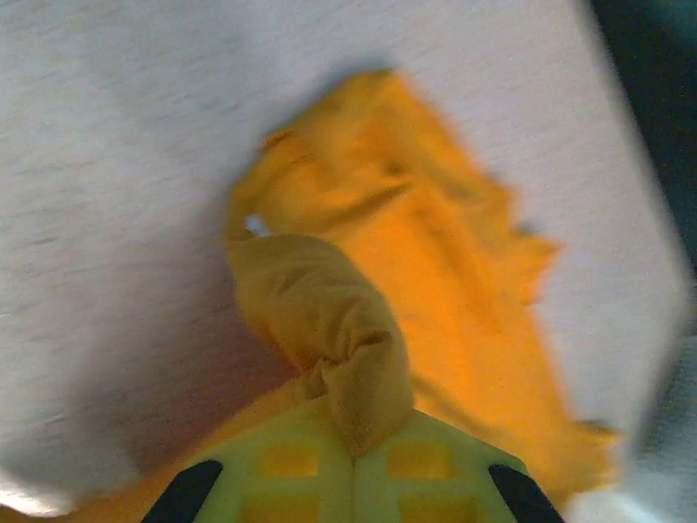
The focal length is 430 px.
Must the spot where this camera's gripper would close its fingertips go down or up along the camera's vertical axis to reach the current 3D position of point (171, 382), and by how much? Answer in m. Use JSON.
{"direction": "down", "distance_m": 0.033}

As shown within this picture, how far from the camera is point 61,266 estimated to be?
20.0cm

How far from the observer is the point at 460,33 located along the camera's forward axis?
13.07 inches

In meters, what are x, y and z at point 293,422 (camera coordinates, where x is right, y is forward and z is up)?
(-0.010, 0.076, -0.029)

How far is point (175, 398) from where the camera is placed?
0.234 metres

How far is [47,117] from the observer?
191mm

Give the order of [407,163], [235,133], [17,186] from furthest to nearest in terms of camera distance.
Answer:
[407,163] > [235,133] > [17,186]

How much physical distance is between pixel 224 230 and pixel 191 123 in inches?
2.36

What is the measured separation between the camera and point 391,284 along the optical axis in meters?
0.309

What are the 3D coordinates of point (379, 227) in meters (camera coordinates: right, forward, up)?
(0.021, 0.288, 0.023)

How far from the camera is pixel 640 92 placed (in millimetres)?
462

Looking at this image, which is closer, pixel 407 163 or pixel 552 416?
pixel 407 163

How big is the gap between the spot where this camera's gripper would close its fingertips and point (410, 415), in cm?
1.9

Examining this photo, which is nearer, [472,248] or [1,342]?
[1,342]

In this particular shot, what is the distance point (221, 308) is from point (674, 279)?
669 mm

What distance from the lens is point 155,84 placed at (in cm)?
21.5

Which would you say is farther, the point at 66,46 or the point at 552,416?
the point at 552,416

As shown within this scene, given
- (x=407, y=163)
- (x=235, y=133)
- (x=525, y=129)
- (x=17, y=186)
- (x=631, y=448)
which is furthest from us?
(x=631, y=448)

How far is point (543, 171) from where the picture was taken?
0.411 m

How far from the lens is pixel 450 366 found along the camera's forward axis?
0.353 meters

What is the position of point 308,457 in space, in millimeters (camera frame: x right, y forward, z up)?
(-7, 71, -33)

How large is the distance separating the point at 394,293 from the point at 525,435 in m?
0.242

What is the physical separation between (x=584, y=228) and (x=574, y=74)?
0.160 meters

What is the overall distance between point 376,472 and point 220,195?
20.5 cm

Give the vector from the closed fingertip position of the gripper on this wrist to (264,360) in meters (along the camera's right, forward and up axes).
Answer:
(-0.053, 0.168, -0.027)

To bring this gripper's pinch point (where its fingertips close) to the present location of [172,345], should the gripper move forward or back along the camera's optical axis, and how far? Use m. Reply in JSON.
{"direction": "forward", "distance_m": 0.138}

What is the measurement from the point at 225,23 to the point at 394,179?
136mm
